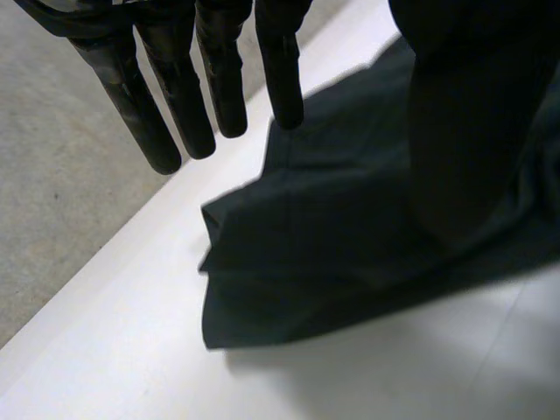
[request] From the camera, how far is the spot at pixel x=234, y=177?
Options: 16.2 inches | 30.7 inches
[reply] 16.2 inches
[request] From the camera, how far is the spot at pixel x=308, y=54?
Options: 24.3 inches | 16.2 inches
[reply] 24.3 inches
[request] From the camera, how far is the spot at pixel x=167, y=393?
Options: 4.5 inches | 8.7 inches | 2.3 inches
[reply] 8.7 inches
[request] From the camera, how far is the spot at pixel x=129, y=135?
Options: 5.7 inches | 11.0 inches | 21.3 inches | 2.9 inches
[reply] 21.3 inches
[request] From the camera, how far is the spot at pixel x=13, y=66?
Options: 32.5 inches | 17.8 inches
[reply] 17.8 inches
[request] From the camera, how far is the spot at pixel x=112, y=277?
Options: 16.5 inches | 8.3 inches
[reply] 16.5 inches
